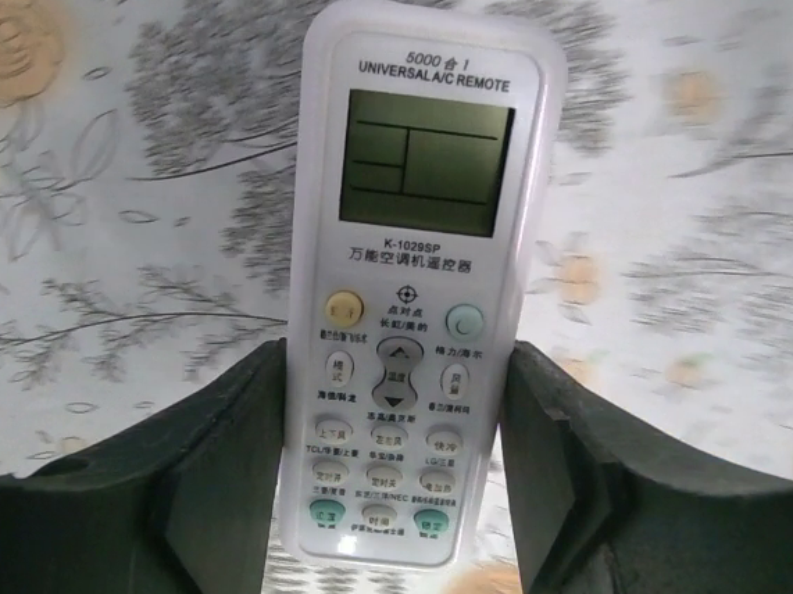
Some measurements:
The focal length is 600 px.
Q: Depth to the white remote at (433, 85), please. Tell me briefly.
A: Measured from the camera, the white remote at (433, 85) is 11 centimeters away.
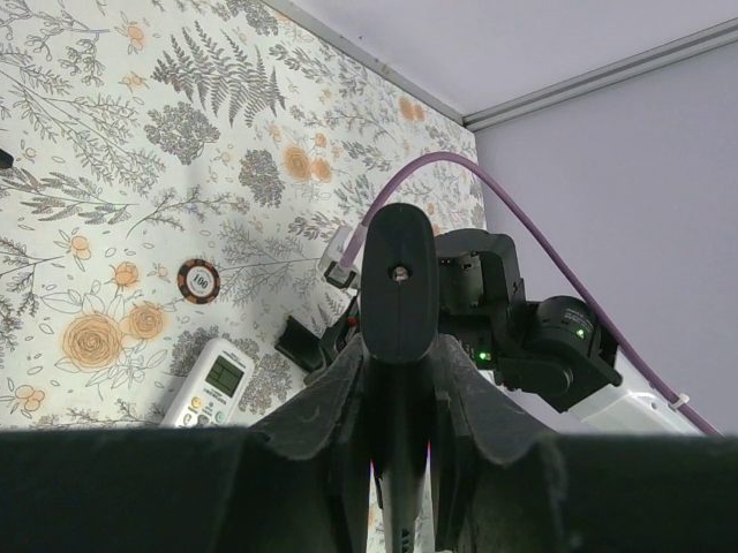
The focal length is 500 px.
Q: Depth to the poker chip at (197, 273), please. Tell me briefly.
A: Measured from the camera, the poker chip at (197, 273) is 43 centimeters away.
